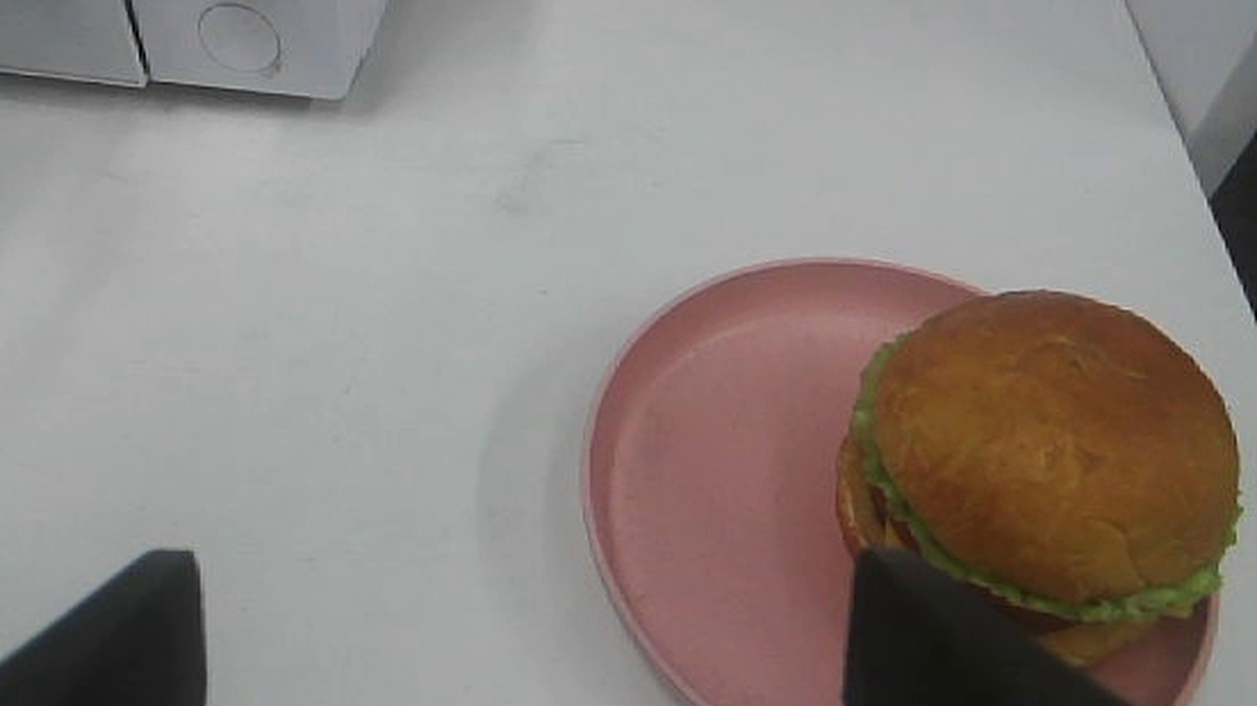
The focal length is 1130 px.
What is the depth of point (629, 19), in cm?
59.6
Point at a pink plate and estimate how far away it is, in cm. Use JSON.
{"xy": [718, 422], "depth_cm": 41.8}
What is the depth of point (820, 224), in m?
0.50
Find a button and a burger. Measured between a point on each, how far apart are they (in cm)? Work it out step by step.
Button: pixel (237, 35), depth: about 50.0 cm
Burger: pixel (1041, 445), depth: about 30.8 cm
Gap across the image: about 31.0 cm
Depth gap = 50.0 - 30.8 = 19.2 cm
Total distance = sqrt(gap across the image^2 + depth gap^2) = sqrt(31.0^2 + 19.2^2) = 36.5 cm
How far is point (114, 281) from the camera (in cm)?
46.7
